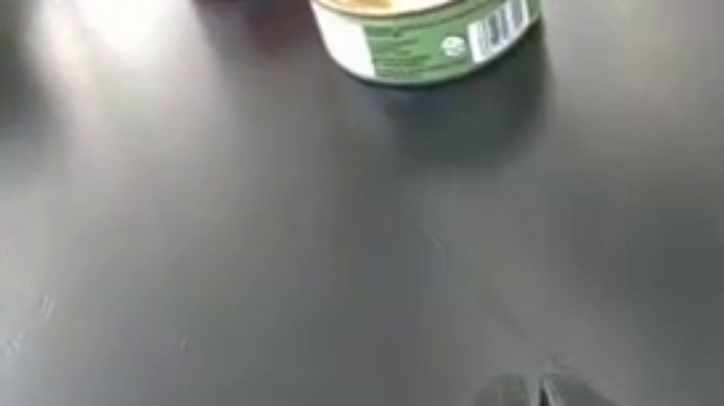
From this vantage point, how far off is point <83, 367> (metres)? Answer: 0.257
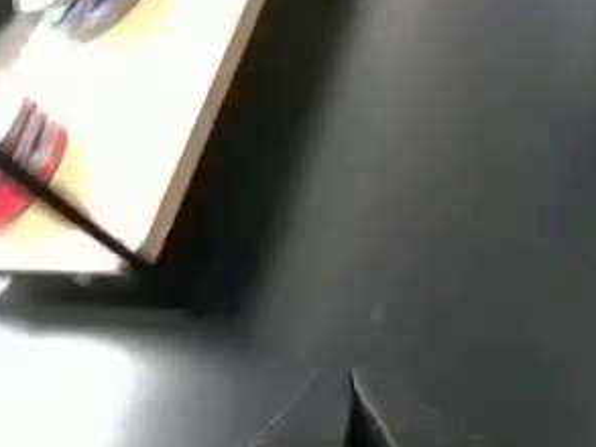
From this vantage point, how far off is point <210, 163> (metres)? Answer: 0.364
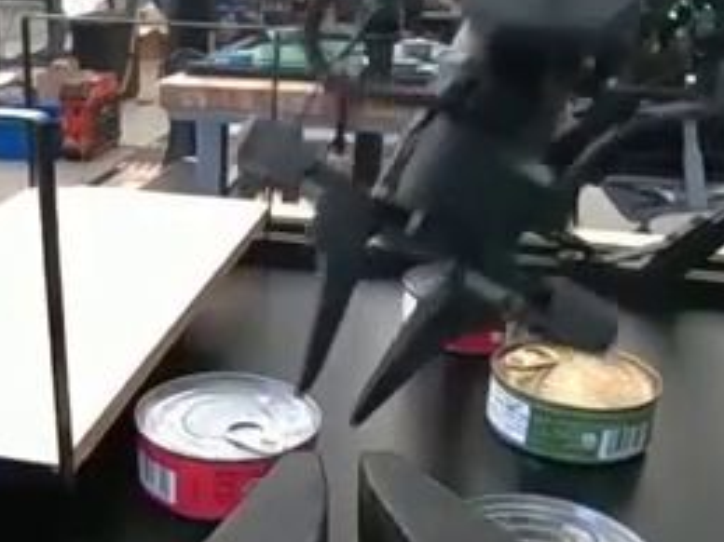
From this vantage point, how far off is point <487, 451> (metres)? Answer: 0.458
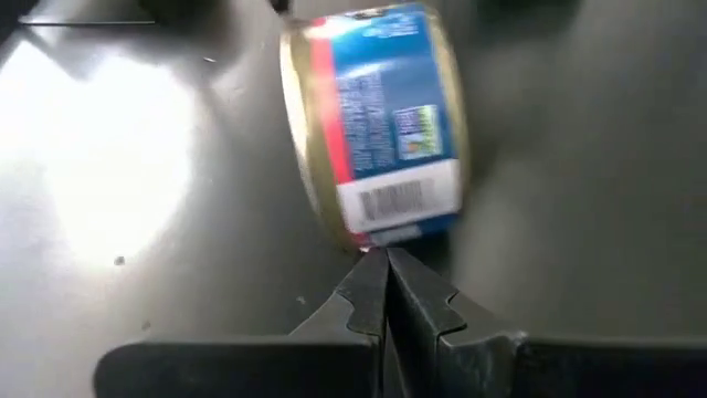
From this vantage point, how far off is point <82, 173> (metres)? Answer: 0.225
